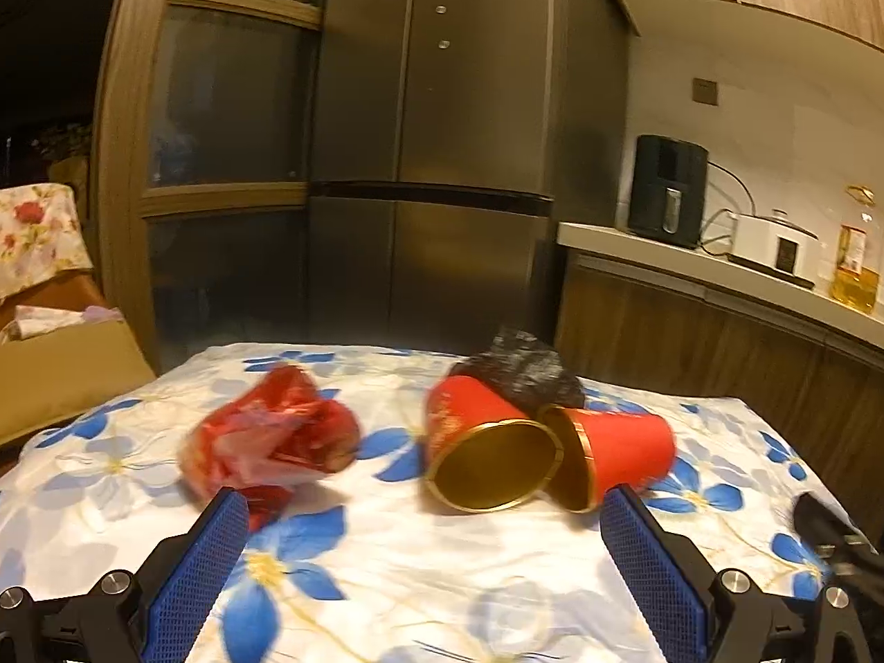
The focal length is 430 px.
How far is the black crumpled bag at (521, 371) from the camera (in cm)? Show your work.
True span ≈ 9.2 cm
Edge pixels: (484, 351), (584, 404)
Apparent span = √((584 − 484)² + (404 − 351)²) = 113 px
Depth = focal length × true span / apparent span = 430 × 9.2 / 113 = 35.0 cm
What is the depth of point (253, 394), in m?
0.21
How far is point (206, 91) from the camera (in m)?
0.85
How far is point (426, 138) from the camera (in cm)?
85.8
